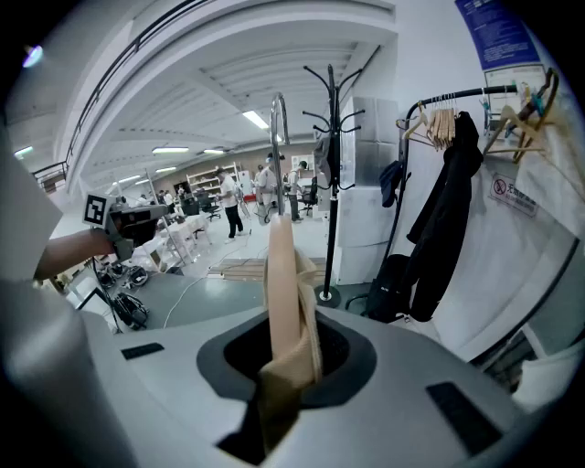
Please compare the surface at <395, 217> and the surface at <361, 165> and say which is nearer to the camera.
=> surface at <395, 217>
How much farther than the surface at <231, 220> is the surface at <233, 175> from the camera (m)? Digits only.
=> 2.14
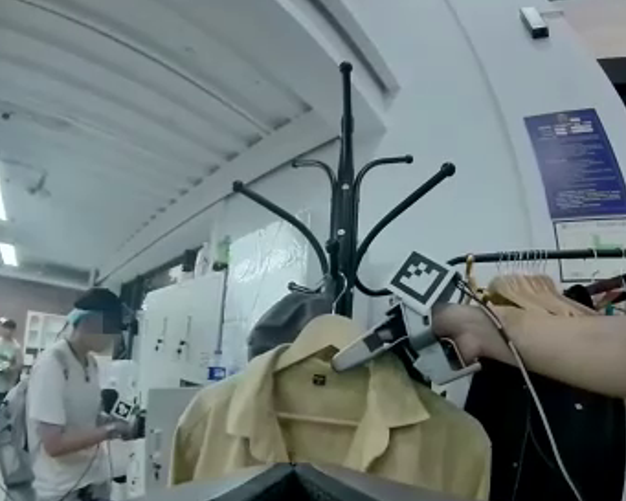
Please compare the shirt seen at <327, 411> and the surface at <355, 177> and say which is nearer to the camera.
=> shirt seen at <327, 411>
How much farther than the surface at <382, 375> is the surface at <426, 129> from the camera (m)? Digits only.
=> 0.96
